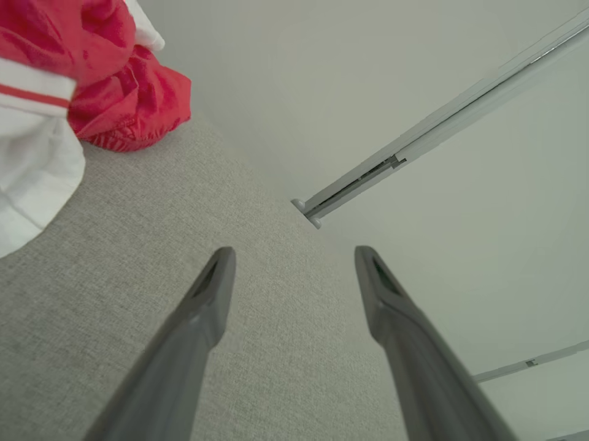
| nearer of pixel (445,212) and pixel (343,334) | pixel (343,334) |
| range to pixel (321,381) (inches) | 10 |
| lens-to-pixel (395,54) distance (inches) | 23 |
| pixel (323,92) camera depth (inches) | 26 |
